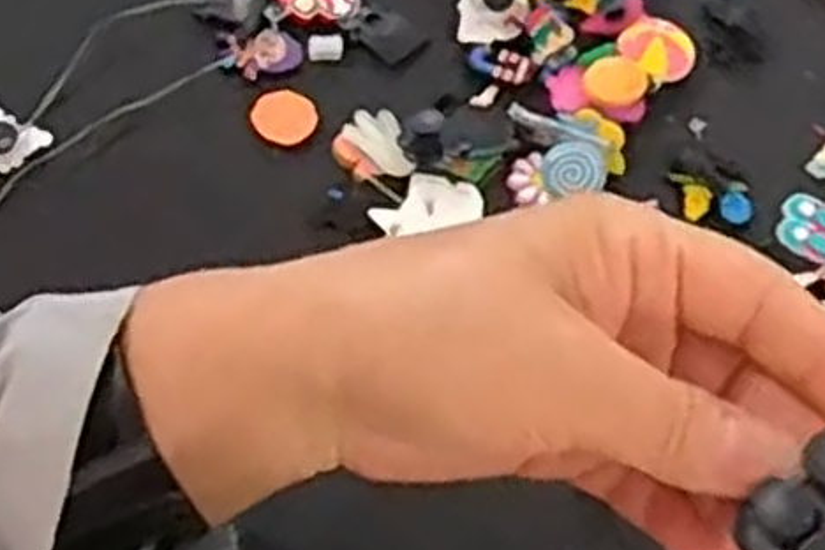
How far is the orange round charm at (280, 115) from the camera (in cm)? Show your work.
Edge pixels: (248, 120), (320, 120)
Physical span ≈ 2.6 cm
Span in the image = 320 - 248 = 72 px
Focal length ≈ 1250 px
Distance = focal length × physical span / span in the image = 1250 × 2.6 / 72 = 45.1 cm
